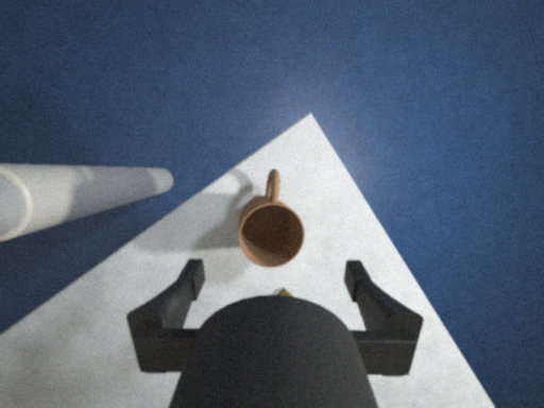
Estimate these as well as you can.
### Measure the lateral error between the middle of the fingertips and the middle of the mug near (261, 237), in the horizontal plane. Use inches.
0.6 inches

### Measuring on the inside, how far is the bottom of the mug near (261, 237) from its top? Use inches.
2.9 inches

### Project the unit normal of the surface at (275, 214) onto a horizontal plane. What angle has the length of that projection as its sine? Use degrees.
0°

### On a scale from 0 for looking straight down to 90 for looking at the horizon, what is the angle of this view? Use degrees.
11°

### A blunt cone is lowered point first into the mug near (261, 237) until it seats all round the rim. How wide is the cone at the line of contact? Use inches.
2.7 inches

